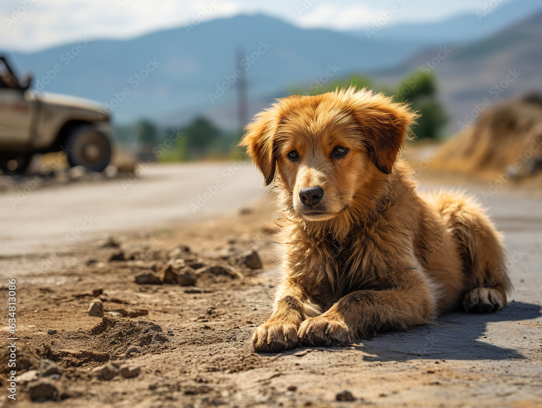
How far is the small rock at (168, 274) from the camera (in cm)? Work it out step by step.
Edge pixels: (168, 264), (168, 283)
Actual size ≈ 21.8 cm
Apparent size = 283 − 264 = 19 px
Focal length ≈ 530 px
Distance from the camera = focal length × actual size ÷ apparent size = 530 × 21.8 ÷ 19 = 608.1 cm
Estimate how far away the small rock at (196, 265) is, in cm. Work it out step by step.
Edge pixels: (189, 266), (204, 264)
Actual size ≈ 19.1 cm
Apparent size = √((204 − 189)² + (266 − 264)²) = 15 px
Distance from the camera = focal length × actual size ÷ apparent size = 530 × 19.1 ÷ 15 = 674.9 cm
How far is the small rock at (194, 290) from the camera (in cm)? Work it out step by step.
Edge pixels: (183, 290), (203, 290)
Actual size ≈ 21.0 cm
Apparent size = 203 − 183 = 20 px
Distance from the camera = focal length × actual size ÷ apparent size = 530 × 21.0 ÷ 20 = 556.5 cm
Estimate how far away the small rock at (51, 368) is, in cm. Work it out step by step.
Edge pixels: (38, 368), (63, 368)
Actual size ≈ 14.1 cm
Apparent size = 63 − 38 = 25 px
Distance from the camera = focal length × actual size ÷ apparent size = 530 × 14.1 ÷ 25 = 298.9 cm
